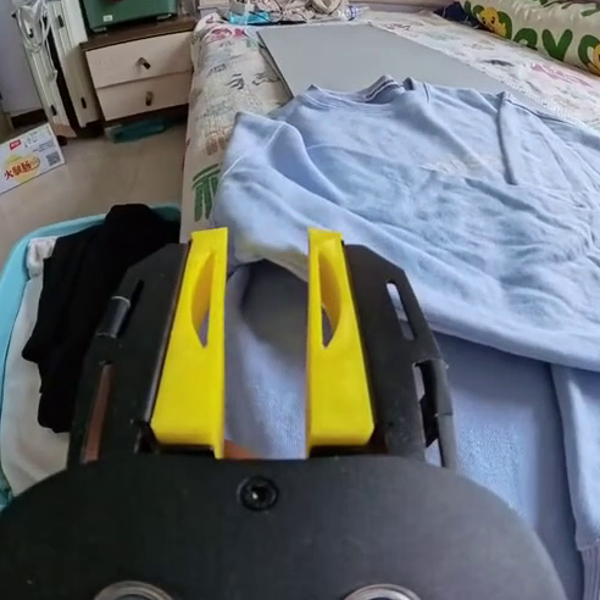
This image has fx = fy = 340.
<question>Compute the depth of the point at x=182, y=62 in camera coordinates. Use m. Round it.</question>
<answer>1.56 meters</answer>
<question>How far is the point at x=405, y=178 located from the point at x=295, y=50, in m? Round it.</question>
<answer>0.86 meters</answer>
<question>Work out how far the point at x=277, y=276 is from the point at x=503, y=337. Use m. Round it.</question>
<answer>0.20 meters</answer>
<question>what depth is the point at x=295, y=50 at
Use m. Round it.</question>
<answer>0.93 meters</answer>
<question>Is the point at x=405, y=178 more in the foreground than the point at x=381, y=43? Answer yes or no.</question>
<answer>Yes</answer>
